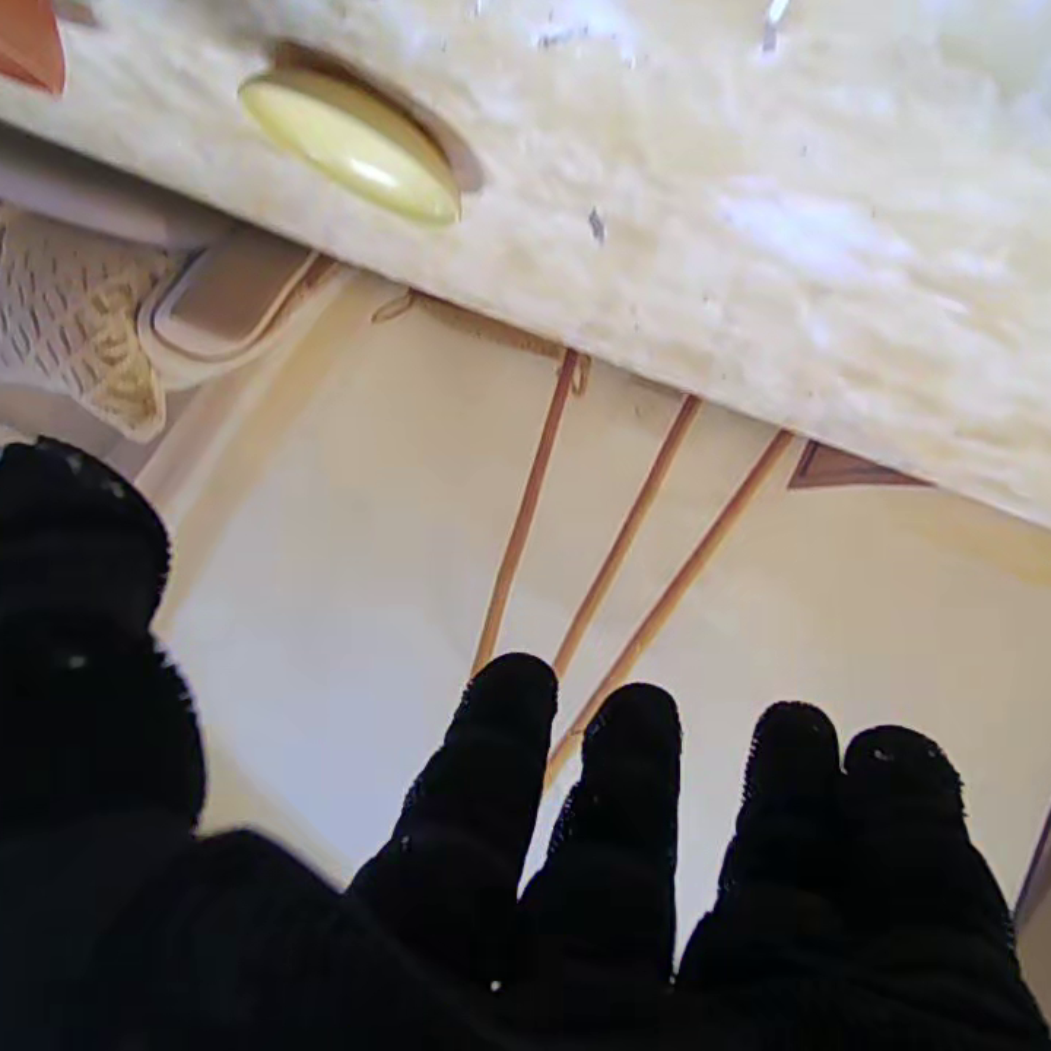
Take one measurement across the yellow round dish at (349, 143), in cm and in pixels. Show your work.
True size ≈ 9.3 cm
Opposite edges: (257, 74), (460, 206)
Size in pixels = √((460 - 257)² + (206 - 74)²) = 242 px
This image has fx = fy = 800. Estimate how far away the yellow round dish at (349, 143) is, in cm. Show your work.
Distance from the camera = focal length × true size / size in pixels = 800 × 9.3 / 242 = 30.7 cm
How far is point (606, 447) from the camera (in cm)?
59.7
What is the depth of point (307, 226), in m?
0.572
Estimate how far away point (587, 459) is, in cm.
59.9
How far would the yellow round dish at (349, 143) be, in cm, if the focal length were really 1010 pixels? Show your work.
Distance from the camera = focal length × true size / size in pixels = 1010 × 9.3 / 242 = 38.8 cm
